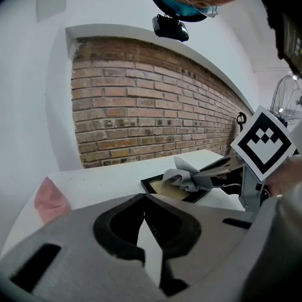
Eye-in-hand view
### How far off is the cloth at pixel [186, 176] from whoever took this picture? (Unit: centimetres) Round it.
19 cm, roughly.

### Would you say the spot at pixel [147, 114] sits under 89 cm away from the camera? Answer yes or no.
yes

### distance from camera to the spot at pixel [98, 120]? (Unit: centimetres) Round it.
It's about 41 cm away.

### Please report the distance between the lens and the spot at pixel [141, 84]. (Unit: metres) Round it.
The spot at pixel [141, 84] sits about 0.45 m away.

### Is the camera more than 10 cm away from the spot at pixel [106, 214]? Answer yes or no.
no

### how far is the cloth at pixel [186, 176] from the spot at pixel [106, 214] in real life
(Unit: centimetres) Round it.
Looks like 18 cm.

